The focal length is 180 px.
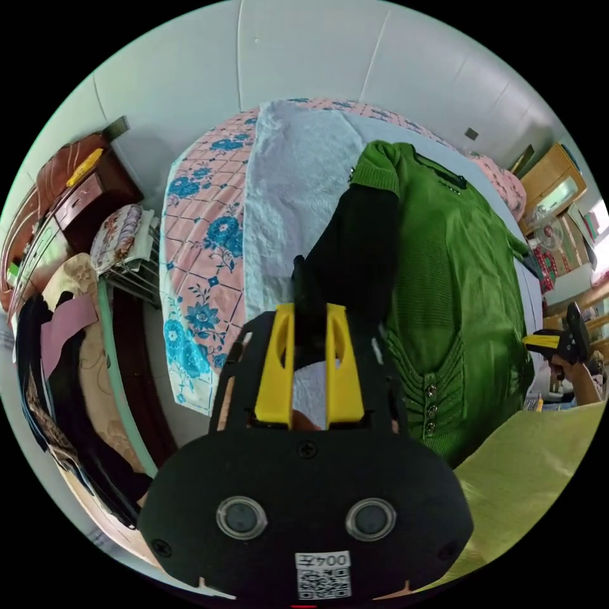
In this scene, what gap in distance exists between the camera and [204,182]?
22.6 cm

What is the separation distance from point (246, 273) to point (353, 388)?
0.510 ft

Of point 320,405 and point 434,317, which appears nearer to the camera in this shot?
point 320,405

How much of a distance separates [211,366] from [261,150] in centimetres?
33.8

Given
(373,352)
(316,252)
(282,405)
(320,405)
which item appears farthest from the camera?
(316,252)

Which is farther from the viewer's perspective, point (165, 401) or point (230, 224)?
point (165, 401)

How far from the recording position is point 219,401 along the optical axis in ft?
0.208

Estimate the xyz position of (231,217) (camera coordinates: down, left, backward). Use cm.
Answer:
(-12.2, 10.1, -21.1)

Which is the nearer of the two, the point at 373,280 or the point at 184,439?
the point at 373,280

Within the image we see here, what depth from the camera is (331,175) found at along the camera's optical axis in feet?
0.809

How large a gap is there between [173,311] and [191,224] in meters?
0.123

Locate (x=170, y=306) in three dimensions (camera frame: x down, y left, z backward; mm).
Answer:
(-4, 163, -179)

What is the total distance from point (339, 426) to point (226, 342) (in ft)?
0.500

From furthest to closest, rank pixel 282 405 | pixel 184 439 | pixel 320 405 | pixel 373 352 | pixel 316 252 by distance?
pixel 184 439 > pixel 316 252 > pixel 320 405 > pixel 373 352 > pixel 282 405

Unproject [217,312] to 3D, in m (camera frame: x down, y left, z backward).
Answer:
(0.004, 0.097, -0.182)

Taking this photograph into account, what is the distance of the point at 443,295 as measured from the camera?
209 millimetres

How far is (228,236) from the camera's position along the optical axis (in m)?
0.204

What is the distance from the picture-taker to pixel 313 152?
0.261 metres

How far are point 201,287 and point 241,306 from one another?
0.056m

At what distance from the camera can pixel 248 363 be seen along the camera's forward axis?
7.9 centimetres

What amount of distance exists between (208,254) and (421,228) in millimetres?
310

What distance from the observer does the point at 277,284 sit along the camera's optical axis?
179 mm

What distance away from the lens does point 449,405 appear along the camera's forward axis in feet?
0.559
